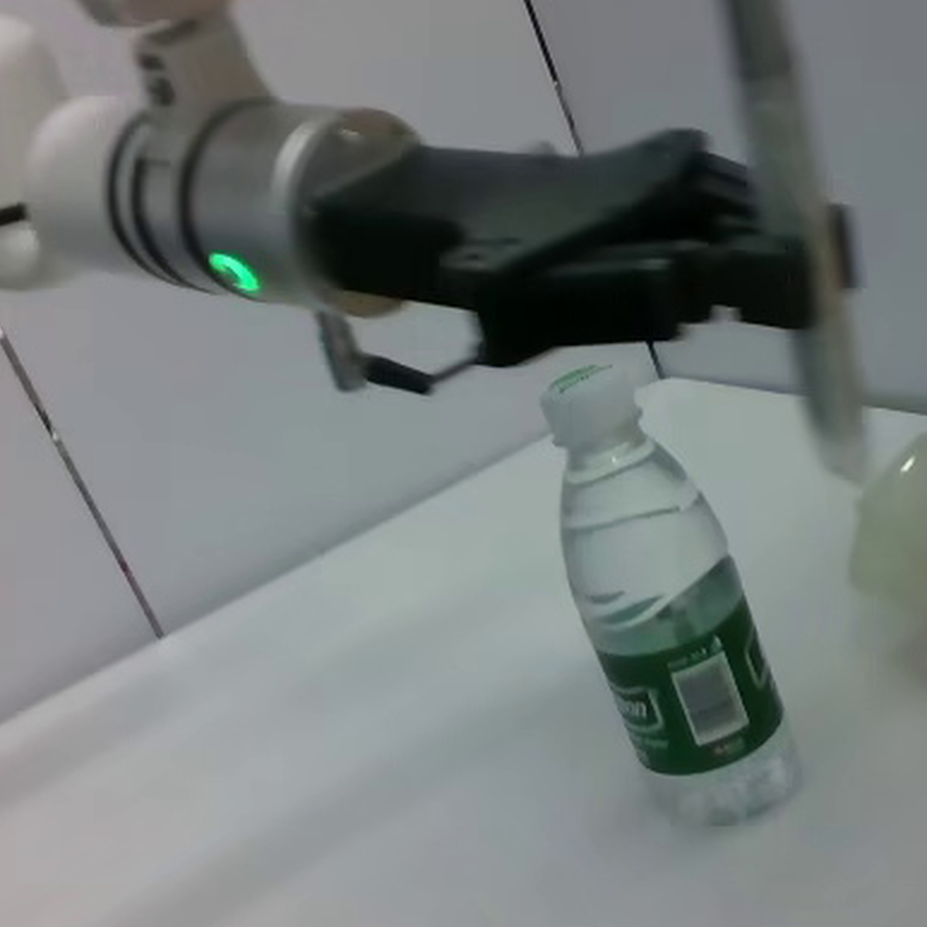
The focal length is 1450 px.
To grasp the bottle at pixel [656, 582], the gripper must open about 58 mm.
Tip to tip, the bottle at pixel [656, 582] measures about 179 mm.
